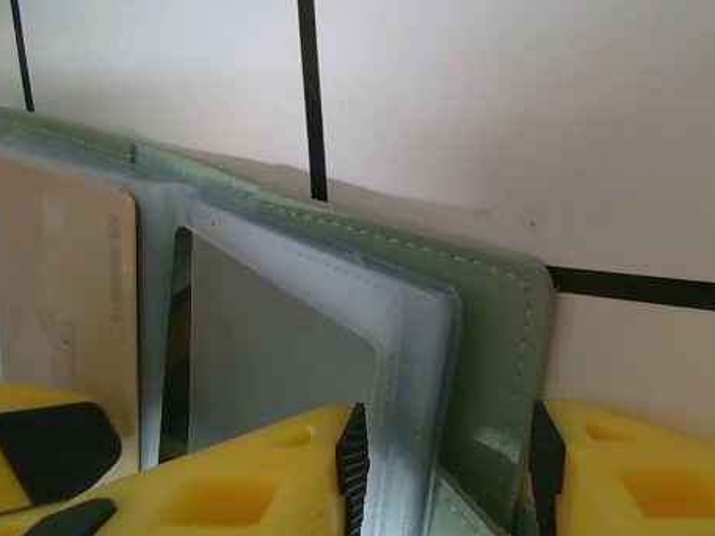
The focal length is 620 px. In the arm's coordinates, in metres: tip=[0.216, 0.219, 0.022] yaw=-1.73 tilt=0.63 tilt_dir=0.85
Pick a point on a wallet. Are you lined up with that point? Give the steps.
Wallet: pixel (218, 303)
Where the gripper would land if it went straight down: (481, 408)
Error right in the image ≈ -0.056 m
Error up in the image ≈ 0.011 m
Image right, in the arm's axes = (cos(yaw), sin(yaw)) = (cos(-1.73), sin(-1.73)) = (-0.159, -0.987)
Image up, in the arm's axes = (-sin(yaw), cos(yaw)) = (0.987, -0.159)
Move = error right * image right + error up * image up = -0.056 * (-0.159, -0.987) + 0.011 * (0.987, -0.159) = (0.020, 0.054) m
Goal = tip + move = (0.216, 0.219) + (0.020, 0.054) = (0.236, 0.273) m
Length of the move = sqrt(0.020^2 + 0.054^2) = 0.058 m
Lined up (within 0.02 m)? 0.058 >= 0.02, so no
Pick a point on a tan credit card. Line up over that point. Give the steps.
Tan credit card: pixel (61, 231)
Where the gripper would land if it went straight down: (481, 408)
Error right in the image ≈ -0.104 m
Error up in the image ≈ 0.023 m
Image right, in the arm's axes = (cos(yaw), sin(yaw)) = (cos(-1.73), sin(-1.73)) = (-0.159, -0.987)
Image up, in the arm's axes = (-sin(yaw), cos(yaw)) = (0.987, -0.159)
Move = error right * image right + error up * image up = -0.104 * (-0.159, -0.987) + 0.023 * (0.987, -0.159) = (0.039, 0.099) m
Goal = tip + move = (0.216, 0.219) + (0.039, 0.099) = (0.255, 0.318) m
Length of the move = sqrt(0.039^2 + 0.099^2) = 0.106 m
Lined up to begin with (within 0.02 m)? 0.106 >= 0.02, so no
